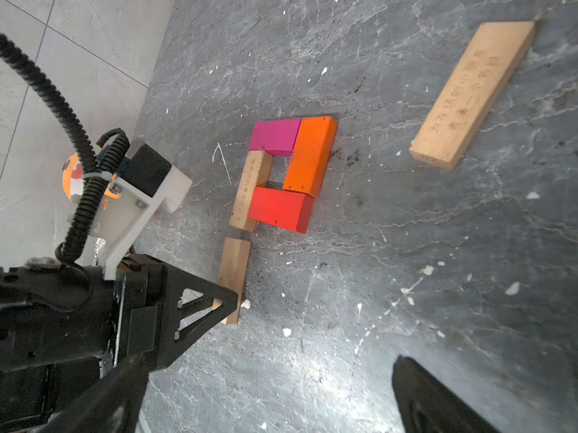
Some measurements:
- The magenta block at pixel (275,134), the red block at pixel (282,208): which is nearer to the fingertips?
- the red block
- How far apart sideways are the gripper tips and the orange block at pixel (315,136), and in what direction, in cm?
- right: 3.3 cm
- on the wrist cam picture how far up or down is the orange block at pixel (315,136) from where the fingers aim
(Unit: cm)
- up: 5.4 cm
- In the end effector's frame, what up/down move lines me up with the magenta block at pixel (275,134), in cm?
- up: 5.0 cm
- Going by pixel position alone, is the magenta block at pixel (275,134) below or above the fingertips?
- above
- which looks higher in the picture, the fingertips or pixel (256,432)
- the fingertips
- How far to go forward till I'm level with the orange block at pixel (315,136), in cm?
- approx. 15.5 cm
